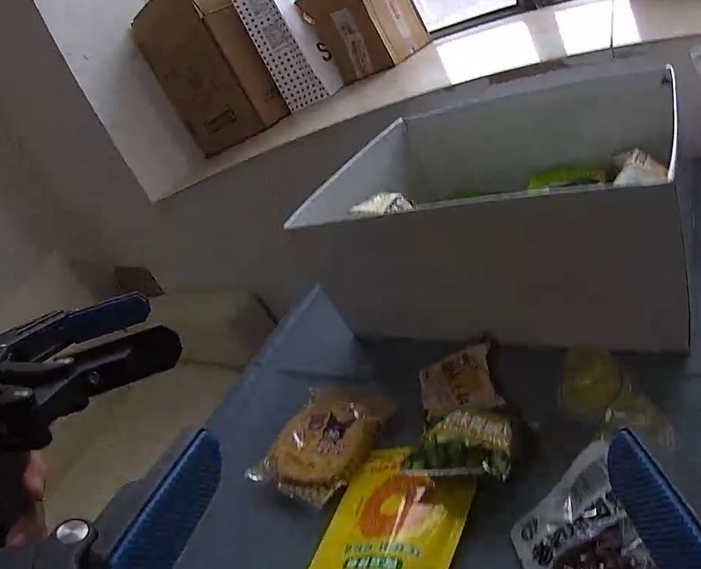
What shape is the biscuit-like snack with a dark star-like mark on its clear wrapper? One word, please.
Round
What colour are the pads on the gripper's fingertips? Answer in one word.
Blue
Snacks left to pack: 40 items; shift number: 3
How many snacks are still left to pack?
40 items
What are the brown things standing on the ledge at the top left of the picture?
Cardboard boxes
the depth at the spot at x=586, y=539 in centimetres?
16.8
